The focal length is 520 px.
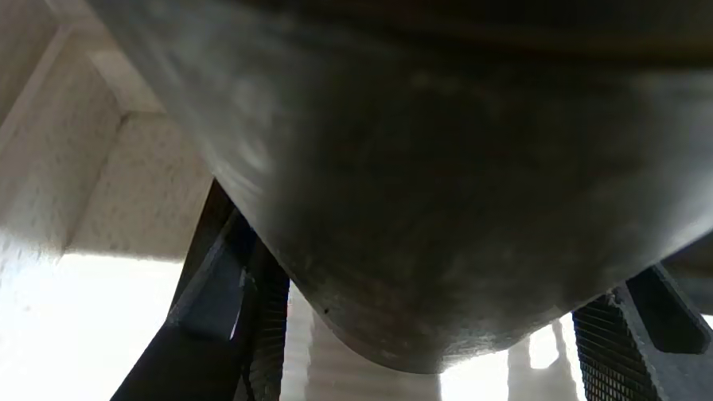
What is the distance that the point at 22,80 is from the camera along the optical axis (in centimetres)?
22.4

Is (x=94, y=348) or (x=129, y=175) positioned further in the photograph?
(x=129, y=175)

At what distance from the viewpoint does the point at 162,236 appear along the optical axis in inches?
9.25

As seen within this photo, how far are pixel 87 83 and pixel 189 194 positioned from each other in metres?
0.068

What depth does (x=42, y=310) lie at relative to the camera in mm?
219

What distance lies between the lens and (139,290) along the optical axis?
222 mm

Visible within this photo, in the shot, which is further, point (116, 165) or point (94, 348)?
point (116, 165)

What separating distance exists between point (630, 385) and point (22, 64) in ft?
0.817

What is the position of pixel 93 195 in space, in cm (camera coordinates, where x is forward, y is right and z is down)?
(24.9, -12.3, -0.2)

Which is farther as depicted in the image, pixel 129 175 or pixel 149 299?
pixel 129 175

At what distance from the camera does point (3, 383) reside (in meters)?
0.201

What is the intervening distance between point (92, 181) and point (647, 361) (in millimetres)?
244

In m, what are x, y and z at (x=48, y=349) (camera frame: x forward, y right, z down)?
(0.210, -0.123, 0.060)

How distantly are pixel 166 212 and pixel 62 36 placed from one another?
91 mm

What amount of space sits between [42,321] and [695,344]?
231 millimetres

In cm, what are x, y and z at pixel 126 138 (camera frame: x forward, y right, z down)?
(26.5, -11.5, -3.1)

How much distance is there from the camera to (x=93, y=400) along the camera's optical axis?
7.79 inches

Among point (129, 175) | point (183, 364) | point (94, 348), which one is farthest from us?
point (129, 175)

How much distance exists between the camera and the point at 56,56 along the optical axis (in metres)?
0.237

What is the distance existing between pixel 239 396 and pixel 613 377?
0.207ft

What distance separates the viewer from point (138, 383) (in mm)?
76

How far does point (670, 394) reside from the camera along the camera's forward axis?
0.072 meters

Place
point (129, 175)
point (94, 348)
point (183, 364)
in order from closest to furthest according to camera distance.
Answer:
point (183, 364) < point (94, 348) < point (129, 175)
